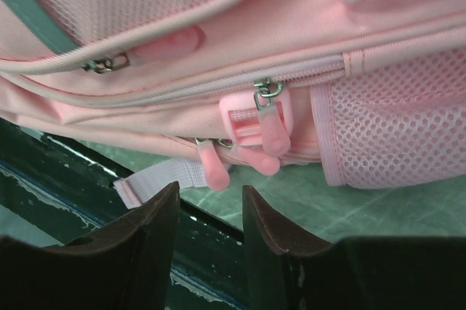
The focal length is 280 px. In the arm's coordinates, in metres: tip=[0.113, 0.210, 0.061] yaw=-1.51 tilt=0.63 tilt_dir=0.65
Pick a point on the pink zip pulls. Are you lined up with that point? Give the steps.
Pink zip pulls: at (216, 169)
Going straight down, the gripper lands at: (222, 176)
Error right in the picture ≈ -0.003 m
Error up in the picture ≈ 0.003 m
Picture right, in the arm's axes = (cos(yaw), sin(yaw)) = (cos(-1.51), sin(-1.51)) = (0.061, -0.998)
Picture up, in the arm's axes = (-sin(yaw), cos(yaw)) = (0.998, 0.061)
Move = error right × picture right + error up × picture up = -0.003 × (0.061, -0.998) + 0.003 × (0.998, 0.061) = (0.003, 0.003) m
New position = tip + move = (0.113, 0.210) + (0.003, 0.003) = (0.116, 0.213) m
Distance to move = √(0.003² + 0.003²) = 0.004 m
Lined up (within 0.02 m)? 0.004 < 0.02, so yes
